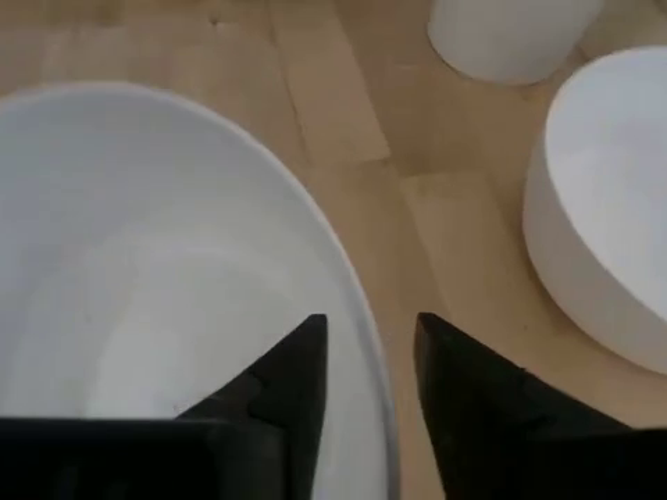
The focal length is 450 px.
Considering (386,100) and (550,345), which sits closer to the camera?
(550,345)

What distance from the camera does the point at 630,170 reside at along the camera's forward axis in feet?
0.793

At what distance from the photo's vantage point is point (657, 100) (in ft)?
0.734

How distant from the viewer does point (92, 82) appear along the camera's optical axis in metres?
0.265

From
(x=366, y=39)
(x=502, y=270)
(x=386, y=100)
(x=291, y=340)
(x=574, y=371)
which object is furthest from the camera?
(x=366, y=39)

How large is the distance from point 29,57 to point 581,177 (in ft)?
1.075

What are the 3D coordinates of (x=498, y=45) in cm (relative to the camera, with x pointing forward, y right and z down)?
(26.0, 9.5, -11.9)

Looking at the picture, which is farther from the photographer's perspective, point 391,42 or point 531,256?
point 391,42

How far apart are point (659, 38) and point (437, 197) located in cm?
22.6

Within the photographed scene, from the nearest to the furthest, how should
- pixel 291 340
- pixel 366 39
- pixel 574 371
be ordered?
1. pixel 291 340
2. pixel 574 371
3. pixel 366 39

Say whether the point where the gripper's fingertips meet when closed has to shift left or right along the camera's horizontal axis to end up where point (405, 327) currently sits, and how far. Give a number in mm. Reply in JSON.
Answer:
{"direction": "right", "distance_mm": 23}

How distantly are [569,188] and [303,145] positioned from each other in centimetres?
14.3

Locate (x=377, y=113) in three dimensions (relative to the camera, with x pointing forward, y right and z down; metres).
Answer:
(0.265, 0.026, -0.080)

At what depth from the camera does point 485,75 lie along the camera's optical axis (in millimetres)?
279

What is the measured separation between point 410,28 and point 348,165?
12.6 cm

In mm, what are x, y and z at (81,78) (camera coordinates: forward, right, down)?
(266, -150, -102)

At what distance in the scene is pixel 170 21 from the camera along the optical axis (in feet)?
0.965

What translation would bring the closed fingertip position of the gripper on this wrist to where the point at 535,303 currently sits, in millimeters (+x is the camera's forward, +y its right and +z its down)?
(103, 86, 5)

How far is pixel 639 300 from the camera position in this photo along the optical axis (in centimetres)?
15.3

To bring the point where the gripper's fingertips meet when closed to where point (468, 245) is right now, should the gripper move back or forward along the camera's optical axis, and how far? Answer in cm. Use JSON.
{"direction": "forward", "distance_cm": 11.6}

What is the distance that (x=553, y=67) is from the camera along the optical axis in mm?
281

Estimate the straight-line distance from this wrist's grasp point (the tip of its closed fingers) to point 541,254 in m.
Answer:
0.121

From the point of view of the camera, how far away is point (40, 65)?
26.9cm

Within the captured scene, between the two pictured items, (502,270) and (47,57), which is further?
(47,57)

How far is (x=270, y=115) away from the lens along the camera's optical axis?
0.260m

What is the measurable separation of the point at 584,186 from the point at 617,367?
0.094 meters

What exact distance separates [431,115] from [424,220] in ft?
0.242
